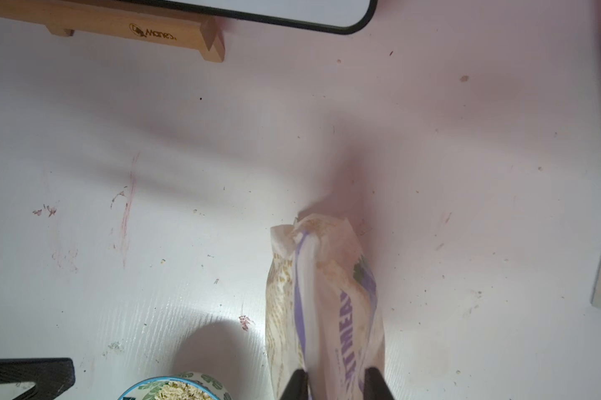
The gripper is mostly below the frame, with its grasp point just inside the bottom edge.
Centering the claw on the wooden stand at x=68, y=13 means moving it 216 millimeters left and 130 millimeters up.
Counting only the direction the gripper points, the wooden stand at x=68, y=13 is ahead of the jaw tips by 210 millimeters.
